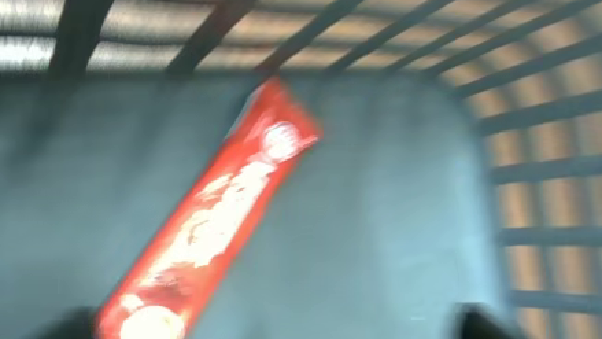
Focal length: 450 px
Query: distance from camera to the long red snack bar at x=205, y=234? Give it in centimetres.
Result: 17 centimetres
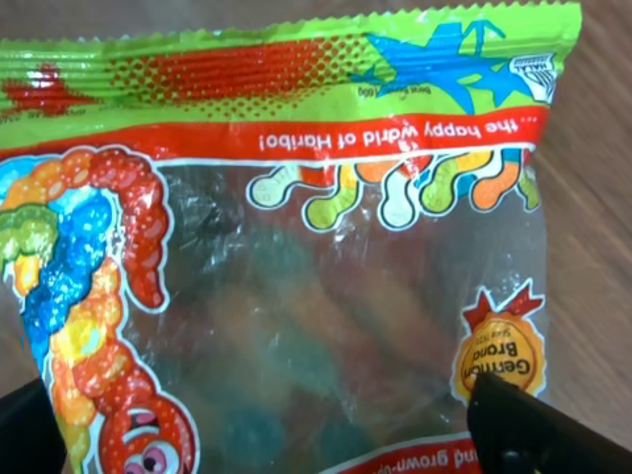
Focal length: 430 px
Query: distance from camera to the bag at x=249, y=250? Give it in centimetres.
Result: 8 centimetres
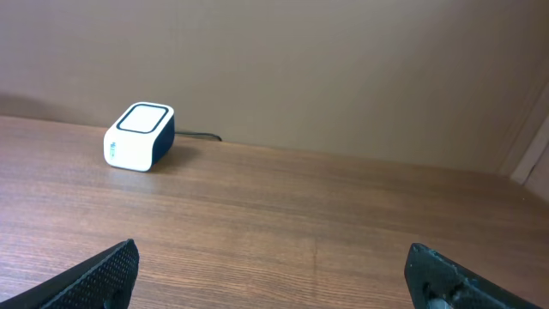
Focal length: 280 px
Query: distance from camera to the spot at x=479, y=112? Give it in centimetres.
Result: 59 centimetres
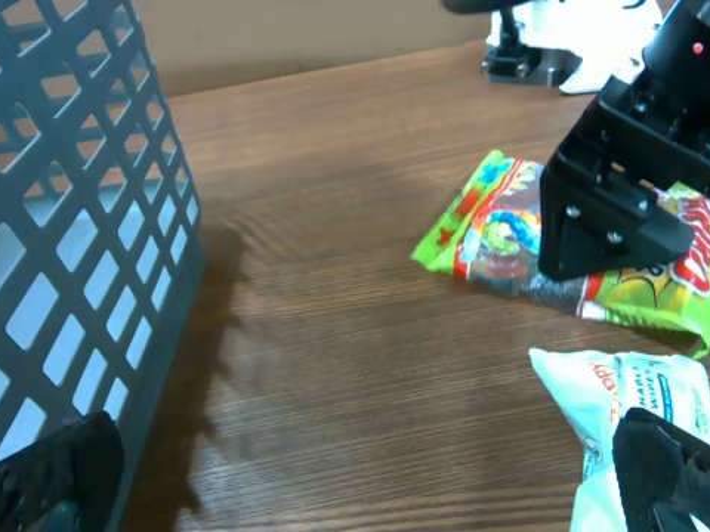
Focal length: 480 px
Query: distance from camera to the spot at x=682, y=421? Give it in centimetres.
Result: 18 centimetres
